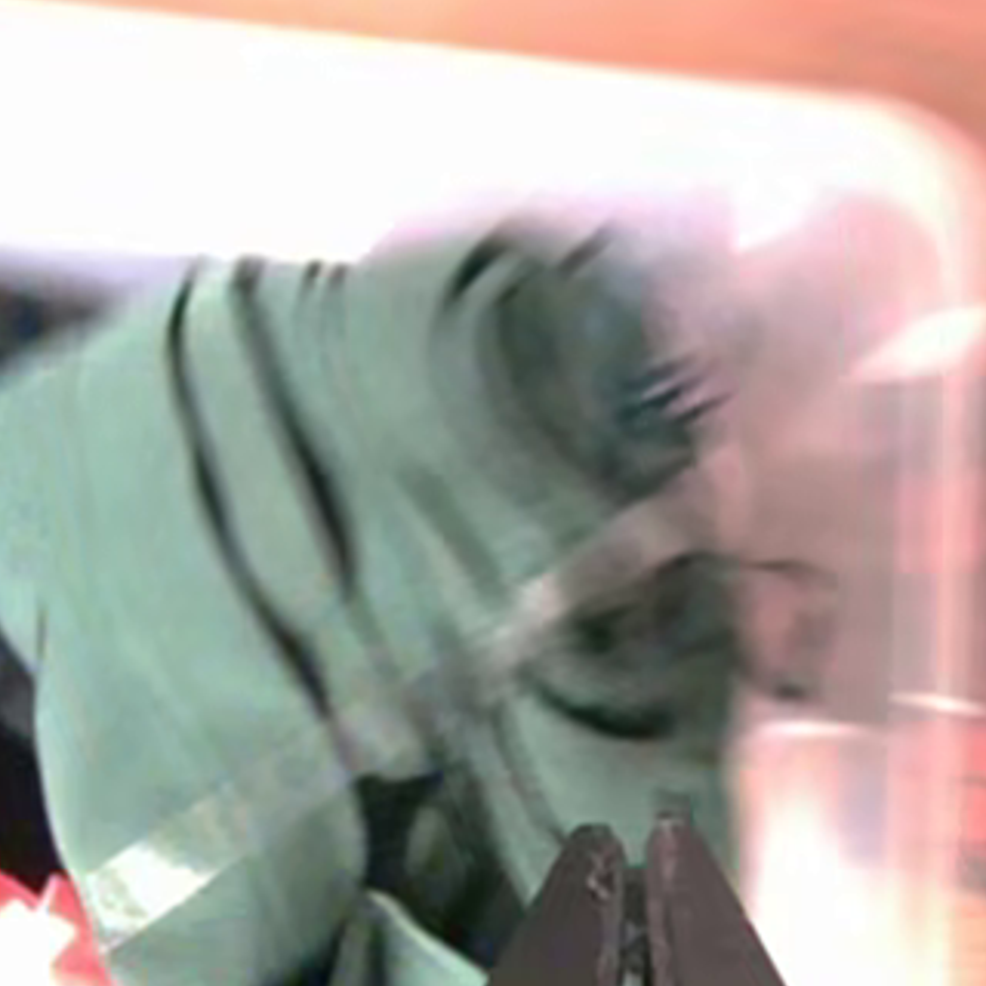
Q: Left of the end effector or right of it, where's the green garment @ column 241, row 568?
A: The answer is left.
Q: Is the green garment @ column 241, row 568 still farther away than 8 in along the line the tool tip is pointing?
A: No.
